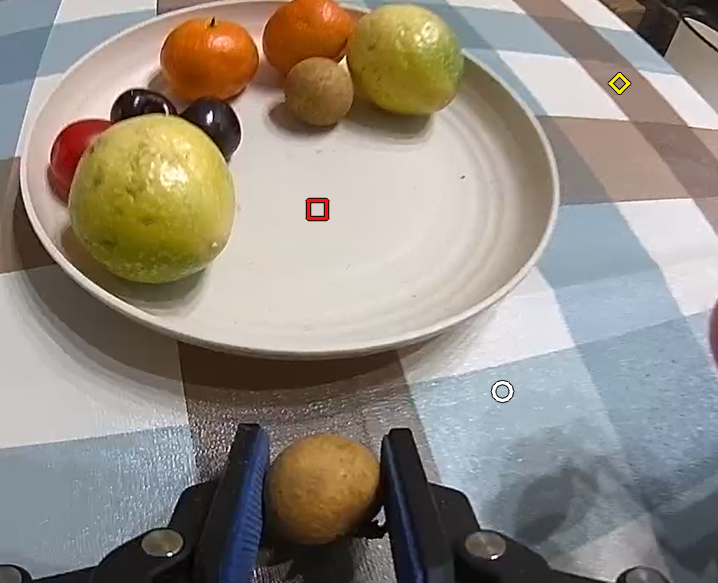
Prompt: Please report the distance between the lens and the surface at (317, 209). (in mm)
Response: 188 millimetres

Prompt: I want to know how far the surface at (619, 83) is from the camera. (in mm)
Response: 309 millimetres

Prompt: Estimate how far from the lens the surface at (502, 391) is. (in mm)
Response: 162 millimetres

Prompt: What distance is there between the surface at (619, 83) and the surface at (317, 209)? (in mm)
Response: 251 millimetres

